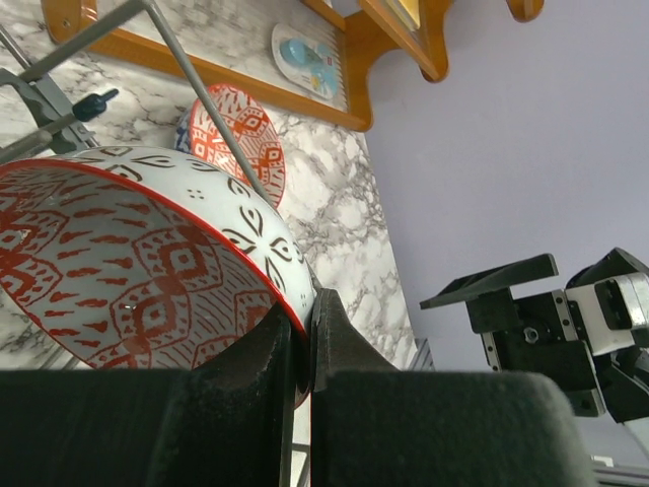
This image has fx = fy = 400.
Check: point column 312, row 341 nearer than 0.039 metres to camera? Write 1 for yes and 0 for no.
0
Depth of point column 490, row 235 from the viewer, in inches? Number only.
28.7
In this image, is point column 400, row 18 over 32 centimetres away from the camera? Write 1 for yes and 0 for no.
1
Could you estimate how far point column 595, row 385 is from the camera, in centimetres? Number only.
32.9
